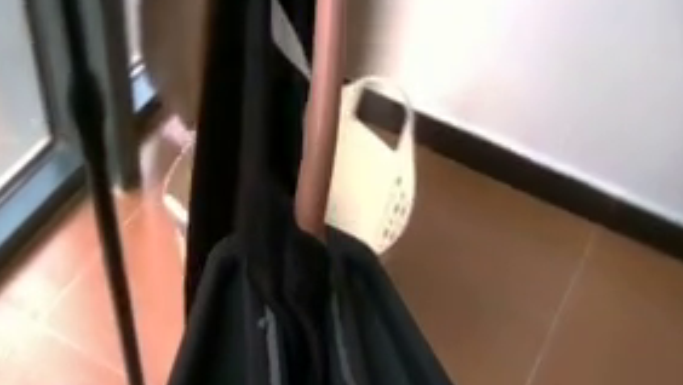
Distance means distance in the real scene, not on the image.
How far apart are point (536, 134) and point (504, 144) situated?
0.269 ft

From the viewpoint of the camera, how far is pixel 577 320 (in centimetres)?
159.3

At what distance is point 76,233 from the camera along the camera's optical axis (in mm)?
1565

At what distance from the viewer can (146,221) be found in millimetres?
1633

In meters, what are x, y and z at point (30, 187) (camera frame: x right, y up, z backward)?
(-0.617, 0.014, -1.483)

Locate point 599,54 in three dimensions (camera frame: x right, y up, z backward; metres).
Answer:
(0.453, 0.242, -1.497)

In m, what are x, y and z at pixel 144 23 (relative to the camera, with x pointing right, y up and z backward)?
(-0.331, 0.283, -1.299)

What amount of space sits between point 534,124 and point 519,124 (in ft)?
0.095

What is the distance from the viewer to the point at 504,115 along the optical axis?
1673 millimetres

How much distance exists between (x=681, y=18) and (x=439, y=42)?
0.426 meters

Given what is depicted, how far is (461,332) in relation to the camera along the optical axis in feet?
5.080

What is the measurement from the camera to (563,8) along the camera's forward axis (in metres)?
1.463

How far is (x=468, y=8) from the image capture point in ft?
5.051

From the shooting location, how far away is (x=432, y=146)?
184.1 centimetres

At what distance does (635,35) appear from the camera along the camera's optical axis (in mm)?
1444

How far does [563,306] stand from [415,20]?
63.9 centimetres
